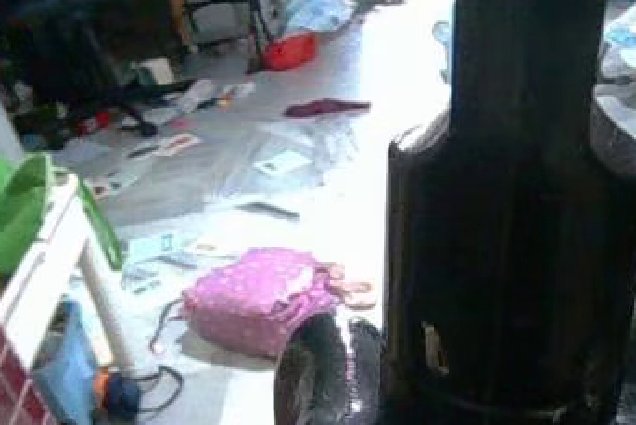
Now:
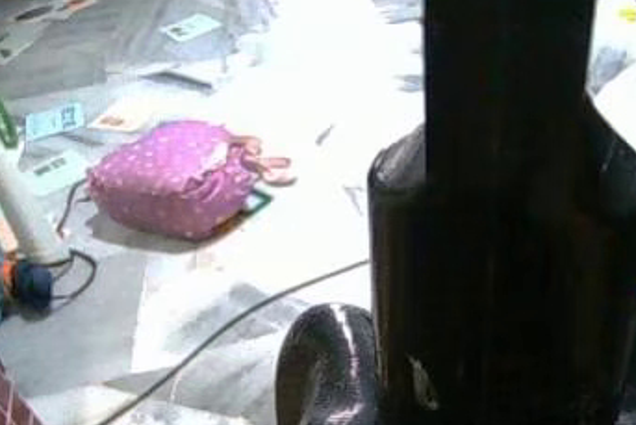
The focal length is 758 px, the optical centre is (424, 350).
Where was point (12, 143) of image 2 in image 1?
[117, 266]
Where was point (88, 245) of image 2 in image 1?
[176, 362]
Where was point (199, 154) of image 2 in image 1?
[286, 279]
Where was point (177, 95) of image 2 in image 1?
[267, 223]
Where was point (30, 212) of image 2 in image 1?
[127, 329]
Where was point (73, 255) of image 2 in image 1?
[162, 370]
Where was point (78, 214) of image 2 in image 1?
[170, 332]
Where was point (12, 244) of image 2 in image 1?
[107, 358]
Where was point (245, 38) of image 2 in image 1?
[331, 172]
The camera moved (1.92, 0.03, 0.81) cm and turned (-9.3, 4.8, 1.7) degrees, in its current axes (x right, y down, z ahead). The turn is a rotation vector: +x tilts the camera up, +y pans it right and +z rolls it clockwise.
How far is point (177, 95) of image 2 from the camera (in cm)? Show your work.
Same point in image 1: (267, 223)
Lens distortion: small
Corrected for the turn = (267, 223) rotated by (9.3, -4.8, -1.7) degrees = (185, 93)
Shift in x = 185 - 177 = 8 px, too small to triangulate
Depth by eye ≈ 171.4 cm
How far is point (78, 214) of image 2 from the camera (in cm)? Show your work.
Same point in image 1: (170, 332)
Lens distortion: small
Corrected for the turn = (170, 332) rotated by (9.3, -4.8, -1.7) degrees = (90, 214)
Shift in x = 90 - 78 = 12 px
Pixels from centre = 90 - 424 = -334 px
Depth = (focal length * move right - pixels from centre * move ahead) / shift = (758 * 1.92 - (-334) * 0.81) / 12 = (1455.36 - (-270.54)) / 12 = 1725.9 / 12 = 143.8 cm
